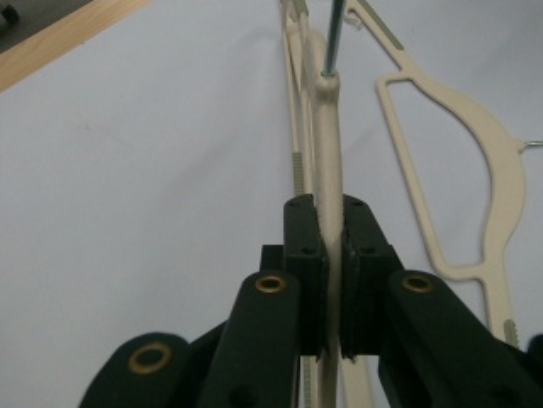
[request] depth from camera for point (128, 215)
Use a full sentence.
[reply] Measured from the camera, point (128, 215) is 23.6 centimetres away.
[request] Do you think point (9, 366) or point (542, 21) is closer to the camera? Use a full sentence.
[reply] Between point (9, 366) and point (542, 21), the one more in the foreground is point (9, 366).
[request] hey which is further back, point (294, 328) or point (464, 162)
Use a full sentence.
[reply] In this photo, of point (294, 328) and point (464, 162), the more distant one is point (464, 162).
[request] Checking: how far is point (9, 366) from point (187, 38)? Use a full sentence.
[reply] A string stretched from point (9, 366) to point (187, 38) would measure 26.6 centimetres.
